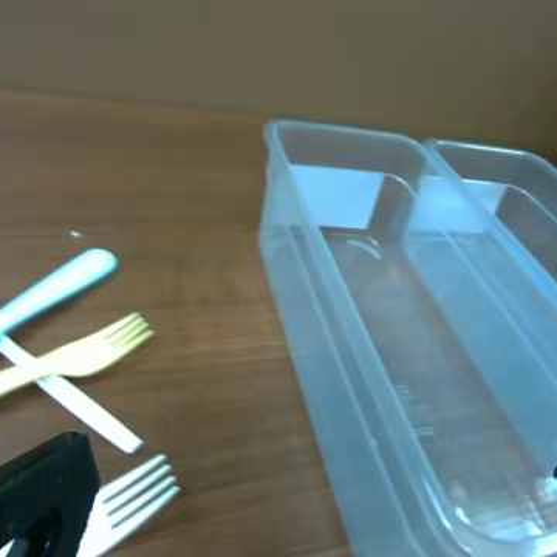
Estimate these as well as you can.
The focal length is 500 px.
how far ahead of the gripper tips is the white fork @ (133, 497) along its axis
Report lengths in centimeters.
~9.2 cm

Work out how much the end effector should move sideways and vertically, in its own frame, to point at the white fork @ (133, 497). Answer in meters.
Left 0.093 m, down 0.120 m

